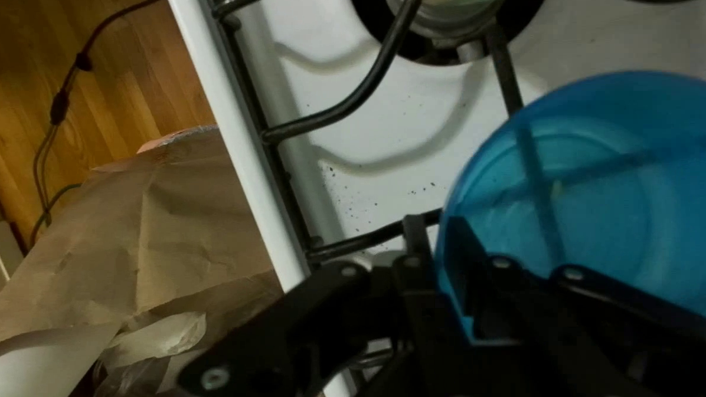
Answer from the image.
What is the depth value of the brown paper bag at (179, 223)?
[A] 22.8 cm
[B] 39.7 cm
[B]
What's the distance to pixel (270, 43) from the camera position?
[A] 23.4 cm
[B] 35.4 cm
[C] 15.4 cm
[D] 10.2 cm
[A]
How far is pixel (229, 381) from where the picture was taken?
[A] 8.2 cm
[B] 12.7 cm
[A]
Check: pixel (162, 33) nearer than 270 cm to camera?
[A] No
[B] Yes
[B]
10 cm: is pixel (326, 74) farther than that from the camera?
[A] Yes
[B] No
[A]
